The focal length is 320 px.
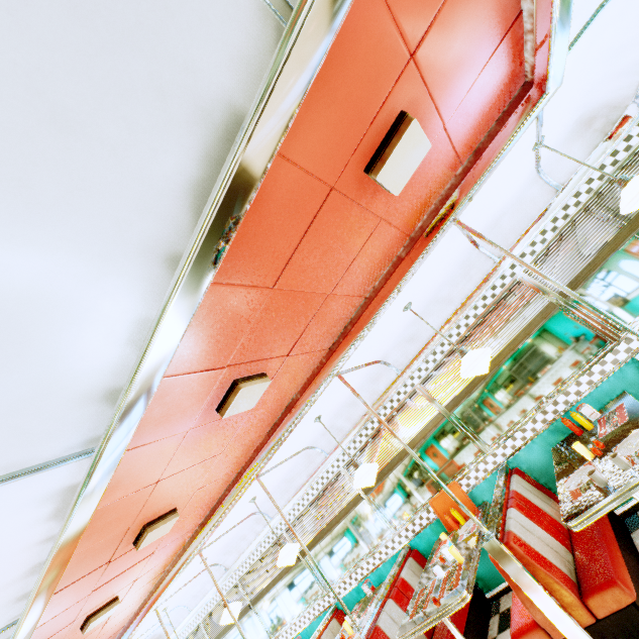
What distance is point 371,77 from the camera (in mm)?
1411

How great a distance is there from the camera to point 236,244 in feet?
5.03

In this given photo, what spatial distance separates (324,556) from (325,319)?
5.15 m

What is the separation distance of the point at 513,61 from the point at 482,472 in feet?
14.5

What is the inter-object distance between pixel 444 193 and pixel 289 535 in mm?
6398

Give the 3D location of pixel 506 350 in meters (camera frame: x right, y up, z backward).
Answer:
(2.37, -0.40, -4.10)

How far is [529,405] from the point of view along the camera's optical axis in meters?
4.04

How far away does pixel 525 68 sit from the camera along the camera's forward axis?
2232 millimetres

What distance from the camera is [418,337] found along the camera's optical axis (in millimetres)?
4605

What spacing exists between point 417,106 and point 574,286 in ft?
10.5

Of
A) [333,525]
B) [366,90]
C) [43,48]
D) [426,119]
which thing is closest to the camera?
[43,48]

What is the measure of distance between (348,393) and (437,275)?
2151mm

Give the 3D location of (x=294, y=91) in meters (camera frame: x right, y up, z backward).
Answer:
(-0.08, 0.70, -0.99)

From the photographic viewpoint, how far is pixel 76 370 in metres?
1.26

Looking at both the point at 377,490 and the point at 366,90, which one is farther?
the point at 377,490

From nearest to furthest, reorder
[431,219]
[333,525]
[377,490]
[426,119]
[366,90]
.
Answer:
[366,90] < [426,119] < [431,219] < [377,490] < [333,525]

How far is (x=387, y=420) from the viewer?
16.4 feet

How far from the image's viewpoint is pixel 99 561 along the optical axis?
3015mm

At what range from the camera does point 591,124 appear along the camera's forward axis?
11.4 feet

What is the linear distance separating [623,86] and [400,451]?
16.0ft

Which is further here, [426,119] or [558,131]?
[558,131]

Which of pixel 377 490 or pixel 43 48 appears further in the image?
pixel 377 490

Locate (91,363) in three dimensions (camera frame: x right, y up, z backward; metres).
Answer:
(-0.90, -0.18, -1.28)
